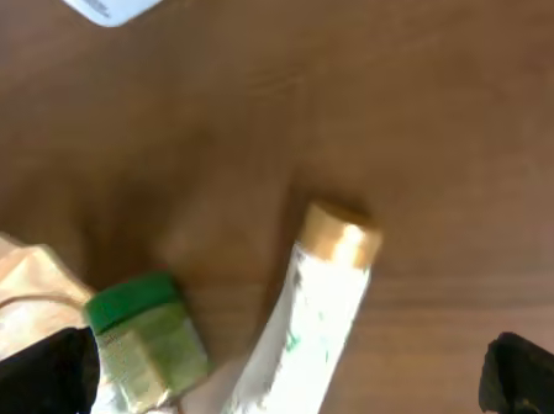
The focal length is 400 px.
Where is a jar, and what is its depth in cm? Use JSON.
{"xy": [153, 355], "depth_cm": 25.7}
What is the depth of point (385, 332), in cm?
25.9
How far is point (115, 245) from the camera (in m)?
0.353
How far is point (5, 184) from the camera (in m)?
0.418
